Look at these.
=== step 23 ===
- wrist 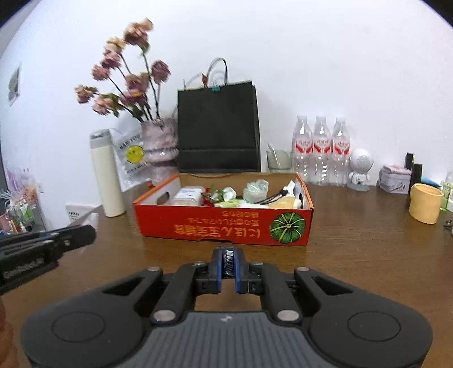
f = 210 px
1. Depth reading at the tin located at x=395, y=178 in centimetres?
Around 53.1 centimetres.
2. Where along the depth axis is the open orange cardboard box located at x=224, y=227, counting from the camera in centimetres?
Around 36.0 centimetres.
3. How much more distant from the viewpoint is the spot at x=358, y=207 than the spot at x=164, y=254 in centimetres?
Around 12.4 centimetres.
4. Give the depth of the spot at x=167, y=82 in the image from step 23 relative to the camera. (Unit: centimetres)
Around 67.7 centimetres.
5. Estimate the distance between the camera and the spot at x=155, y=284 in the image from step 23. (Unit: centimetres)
Around 7.9 centimetres.
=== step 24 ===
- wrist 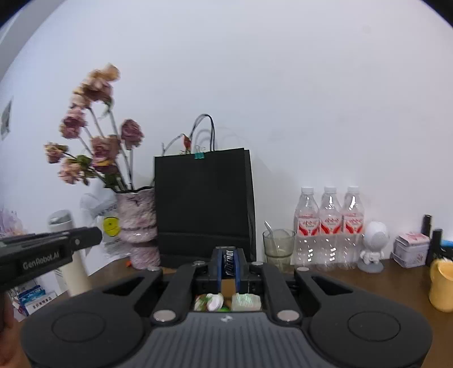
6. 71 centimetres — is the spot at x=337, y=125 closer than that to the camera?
Yep.
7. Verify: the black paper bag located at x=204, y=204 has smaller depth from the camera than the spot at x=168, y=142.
Yep.
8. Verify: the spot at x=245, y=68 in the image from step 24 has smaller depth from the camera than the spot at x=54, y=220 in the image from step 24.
Nope.
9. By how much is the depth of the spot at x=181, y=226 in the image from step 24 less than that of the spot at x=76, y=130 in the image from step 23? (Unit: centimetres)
34.7 centimetres.
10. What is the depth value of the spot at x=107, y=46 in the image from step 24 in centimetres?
Around 57.5 centimetres.
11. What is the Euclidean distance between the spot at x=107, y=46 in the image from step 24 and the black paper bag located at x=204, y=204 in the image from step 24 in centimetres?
Around 78.3 centimetres.
